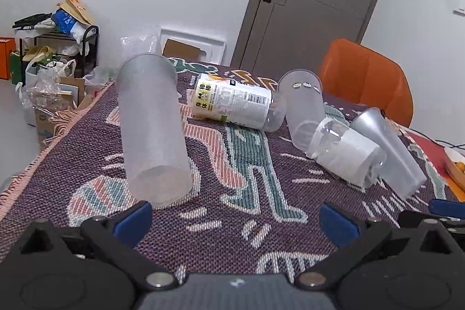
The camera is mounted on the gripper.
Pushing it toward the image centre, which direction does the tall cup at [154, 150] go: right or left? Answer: right
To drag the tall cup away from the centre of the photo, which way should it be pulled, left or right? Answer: left
